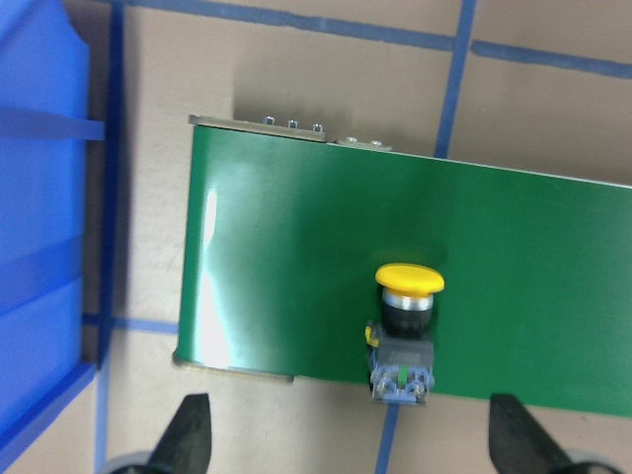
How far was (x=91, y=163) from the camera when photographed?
1.113 feet

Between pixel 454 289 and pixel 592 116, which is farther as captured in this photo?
pixel 592 116

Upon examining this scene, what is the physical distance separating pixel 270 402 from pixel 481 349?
17.9cm

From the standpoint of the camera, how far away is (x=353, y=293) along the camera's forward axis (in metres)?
0.29

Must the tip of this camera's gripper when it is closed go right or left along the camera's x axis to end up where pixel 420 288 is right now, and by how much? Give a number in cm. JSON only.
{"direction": "right", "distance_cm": 4.8}

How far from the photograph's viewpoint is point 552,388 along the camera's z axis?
0.30m

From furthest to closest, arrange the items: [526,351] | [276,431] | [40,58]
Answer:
1. [276,431]
2. [526,351]
3. [40,58]

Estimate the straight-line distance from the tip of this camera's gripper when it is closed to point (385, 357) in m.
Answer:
0.12

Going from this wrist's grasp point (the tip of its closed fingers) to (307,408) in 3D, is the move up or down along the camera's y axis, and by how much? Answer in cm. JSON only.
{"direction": "down", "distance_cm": 8.3}

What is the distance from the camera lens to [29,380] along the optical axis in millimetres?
296

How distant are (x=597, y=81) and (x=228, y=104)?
26.6 cm

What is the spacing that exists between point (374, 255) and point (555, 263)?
0.370ft

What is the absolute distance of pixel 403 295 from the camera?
277 mm

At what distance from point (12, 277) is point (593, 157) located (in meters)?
0.40

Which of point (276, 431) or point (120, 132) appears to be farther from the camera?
point (276, 431)

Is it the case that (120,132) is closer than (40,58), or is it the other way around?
(40,58)

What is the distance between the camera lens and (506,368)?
29.7cm

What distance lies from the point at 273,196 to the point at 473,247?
0.416ft

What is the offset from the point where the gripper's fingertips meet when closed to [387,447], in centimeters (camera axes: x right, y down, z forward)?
(4.6, 11.9, 22.6)

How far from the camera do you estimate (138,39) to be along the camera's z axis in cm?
32.2

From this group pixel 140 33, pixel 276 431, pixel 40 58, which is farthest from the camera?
pixel 276 431

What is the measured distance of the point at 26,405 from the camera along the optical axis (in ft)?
0.97

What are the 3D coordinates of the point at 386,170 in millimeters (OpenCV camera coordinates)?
(40, -41, 271)

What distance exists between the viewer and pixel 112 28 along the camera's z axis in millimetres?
320

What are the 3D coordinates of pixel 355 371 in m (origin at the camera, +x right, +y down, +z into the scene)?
(0.024, 0.086, 0.297)

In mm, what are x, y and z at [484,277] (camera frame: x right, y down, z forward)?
(104, 24, 286)

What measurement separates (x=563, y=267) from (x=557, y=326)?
3.9cm
